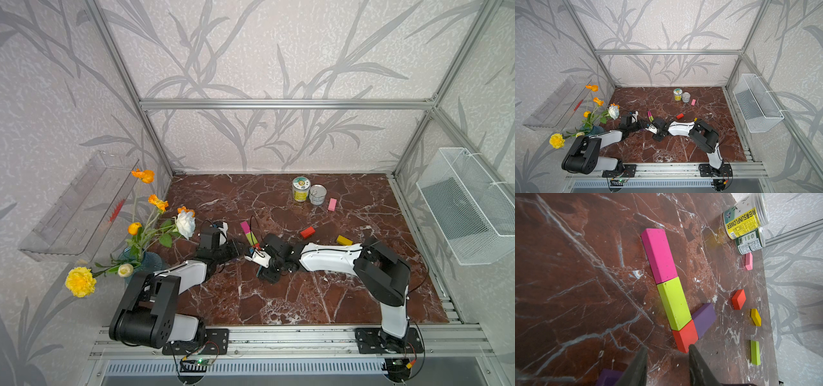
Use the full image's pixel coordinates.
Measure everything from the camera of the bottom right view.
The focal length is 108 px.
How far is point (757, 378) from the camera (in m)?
0.33
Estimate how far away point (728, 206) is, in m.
0.35
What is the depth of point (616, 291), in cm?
10.8
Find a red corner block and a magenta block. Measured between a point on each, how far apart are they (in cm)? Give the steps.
Red corner block: pixel (685, 334), depth: about 14.0 cm
Magenta block: pixel (660, 254), depth: about 12.9 cm
Difference in the image plane: about 9.9 cm
Depth difference = 14.0 - 12.9 = 1.1 cm
Straight-line distance = sqrt(difference in the image plane^2 + depth difference^2) = sqrt(9.9^2 + 1.1^2) = 10.0 cm
